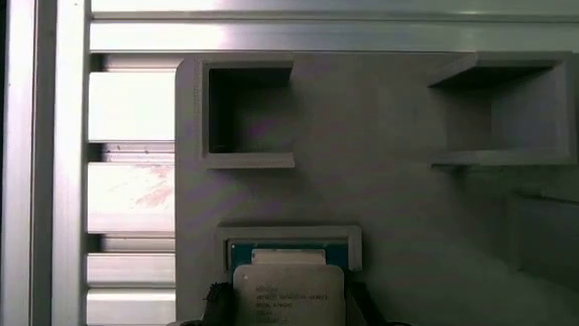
A gripper closing on the grey holder block at (508,101) needs an opening of about 1.8 in.
The distance between the lens and the grey holder block at (508,101) is 6.1 in.
